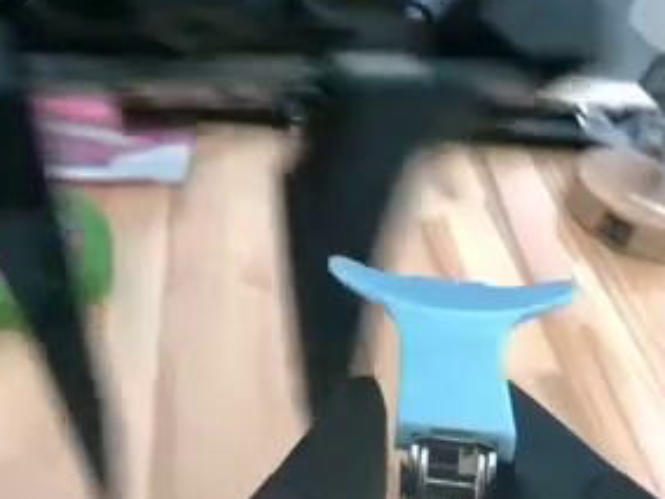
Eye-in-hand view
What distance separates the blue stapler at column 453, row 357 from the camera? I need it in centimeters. The camera is 9.8 cm from the blue stapler at column 453, row 357.
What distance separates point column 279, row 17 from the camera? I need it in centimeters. The camera is 14.6 cm from point column 279, row 17.
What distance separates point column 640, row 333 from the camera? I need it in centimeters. The camera is 57.3 cm from point column 640, row 333.
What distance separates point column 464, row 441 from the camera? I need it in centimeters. The camera is 8.5 cm from point column 464, row 441.
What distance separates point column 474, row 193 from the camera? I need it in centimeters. The camera is 69.7 cm from point column 474, row 193.
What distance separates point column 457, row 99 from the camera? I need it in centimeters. The camera is 15.2 cm from point column 457, row 99.
